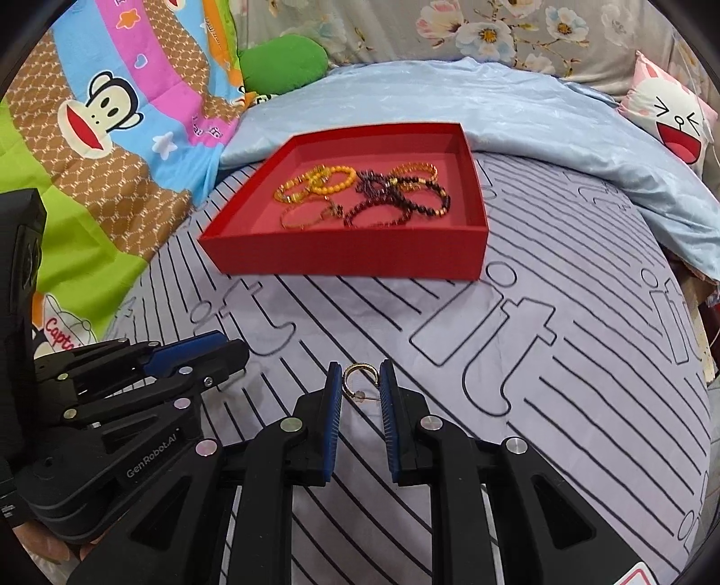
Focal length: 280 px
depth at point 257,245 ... 0.21 m.
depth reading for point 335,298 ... 0.21 m.
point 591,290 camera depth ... 0.17 m.
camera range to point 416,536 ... 0.11 m.
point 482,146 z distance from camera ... 0.31 m.
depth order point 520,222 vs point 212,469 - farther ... Point 520,222.
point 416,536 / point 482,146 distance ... 0.41 m.
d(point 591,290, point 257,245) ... 0.28 m.
